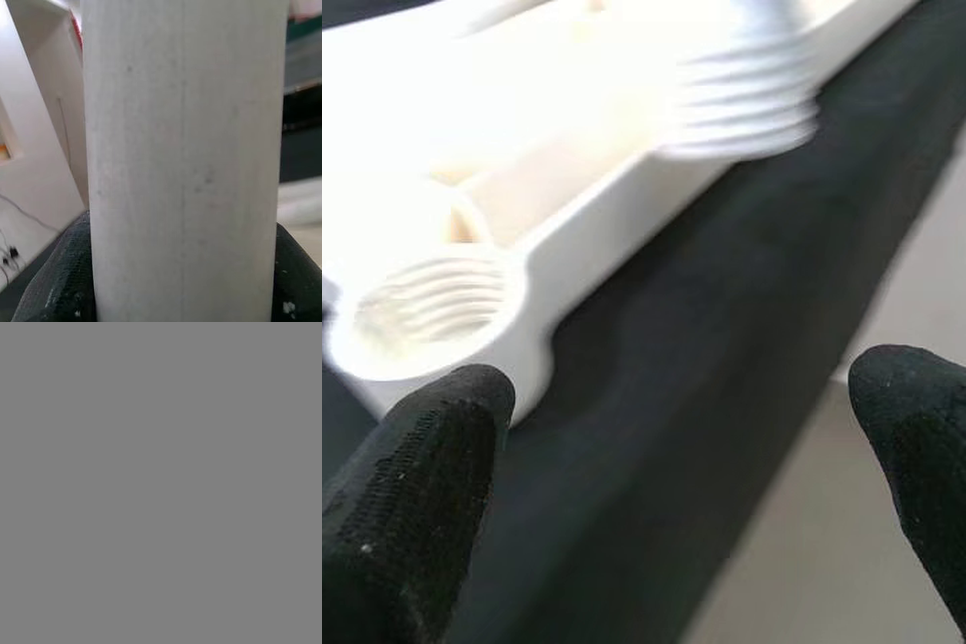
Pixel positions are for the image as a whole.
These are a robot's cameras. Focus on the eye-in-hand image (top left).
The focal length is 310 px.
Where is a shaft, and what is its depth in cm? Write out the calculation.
Position in the image: (183, 184)
Edges: (89, 184), (277, 184)
Size in pixels = 277 - 89 = 188 px
Physical size ≈ 3.6 cm
Depth = focal length × physical size / size in pixels = 310 × 3.6 / 188 = 5.9 cm
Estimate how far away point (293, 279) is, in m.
0.06
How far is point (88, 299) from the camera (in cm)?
6.0
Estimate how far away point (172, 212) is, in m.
0.05
